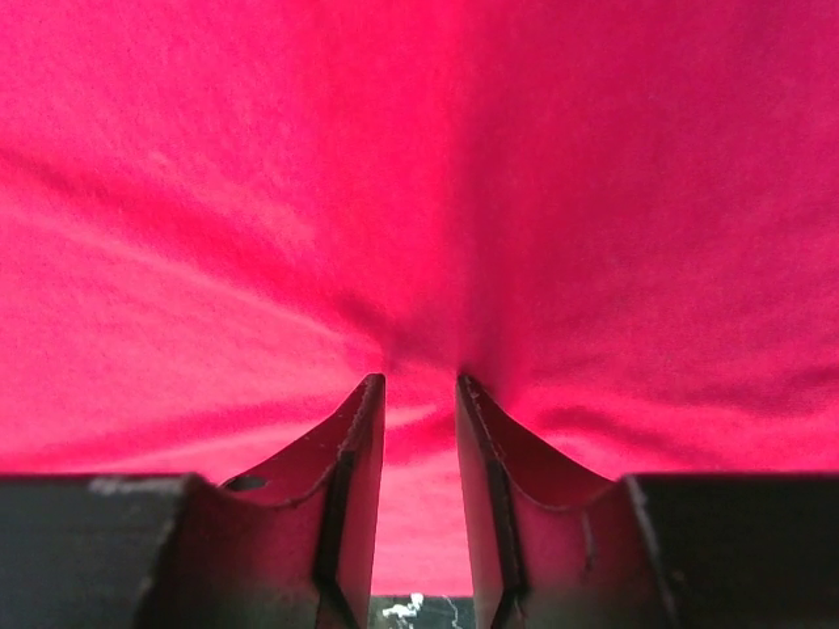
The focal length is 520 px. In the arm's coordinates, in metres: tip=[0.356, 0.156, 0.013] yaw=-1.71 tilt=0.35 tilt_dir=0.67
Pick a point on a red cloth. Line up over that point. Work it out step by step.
Red cloth: pixel (272, 202)
Where the gripper would land: (421, 380)
Gap right in the picture: about -0.037 m
Gap up in the picture: about 0.053 m
Picture right, in the arm's axes = (cos(yaw), sin(yaw)) = (cos(-1.71), sin(-1.71)) = (-0.139, -0.990)
Picture up, in the arm's axes = (-sin(yaw), cos(yaw)) = (0.990, -0.139)
Move = gap right * picture right + gap up * picture up = -0.037 * (-0.139, -0.990) + 0.053 * (0.990, -0.139) = (0.058, 0.029) m
New position = tip + move = (0.356, 0.156) + (0.058, 0.029) = (0.414, 0.185) m
Distance to move = sqrt(0.058^2 + 0.029^2) = 0.065 m
Lined up before the move (within 0.02 m)? 0.065 >= 0.02, so no
